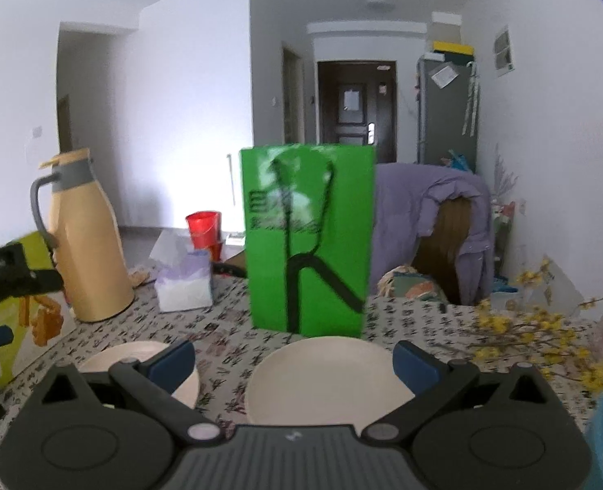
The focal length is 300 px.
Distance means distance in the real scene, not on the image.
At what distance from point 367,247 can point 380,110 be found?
4756 millimetres

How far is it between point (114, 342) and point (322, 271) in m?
0.382

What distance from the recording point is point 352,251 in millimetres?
410

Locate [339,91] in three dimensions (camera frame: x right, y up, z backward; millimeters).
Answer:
(622, 2525, -4536)

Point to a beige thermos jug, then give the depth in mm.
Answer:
[85,240], 454 mm

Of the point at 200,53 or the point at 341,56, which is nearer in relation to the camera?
the point at 200,53

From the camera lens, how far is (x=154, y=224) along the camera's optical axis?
342.3 cm

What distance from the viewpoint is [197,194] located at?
3.104m

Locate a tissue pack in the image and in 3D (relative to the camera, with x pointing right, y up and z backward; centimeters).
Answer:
[183, 281], at (-21.6, -6.5, -52.8)

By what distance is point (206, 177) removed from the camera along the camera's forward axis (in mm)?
3001

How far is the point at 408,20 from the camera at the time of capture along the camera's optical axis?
11.055ft

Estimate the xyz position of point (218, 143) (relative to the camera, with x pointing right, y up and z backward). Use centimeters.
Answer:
(-81.2, 101.2, -282.9)

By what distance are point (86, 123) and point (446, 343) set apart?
4.594 m

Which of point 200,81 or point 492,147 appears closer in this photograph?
point 492,147

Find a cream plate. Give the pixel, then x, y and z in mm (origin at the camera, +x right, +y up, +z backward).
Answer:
(327,380), at (36, -182, -383)

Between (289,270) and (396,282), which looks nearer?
(289,270)

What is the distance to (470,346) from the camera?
1.393 feet

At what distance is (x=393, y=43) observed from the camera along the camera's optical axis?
3.925 m

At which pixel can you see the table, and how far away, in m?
[220,330], 0.487 m

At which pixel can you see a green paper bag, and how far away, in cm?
(308, 240), 42.3 cm

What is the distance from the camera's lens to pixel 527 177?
1.473m

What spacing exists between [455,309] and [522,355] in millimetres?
170
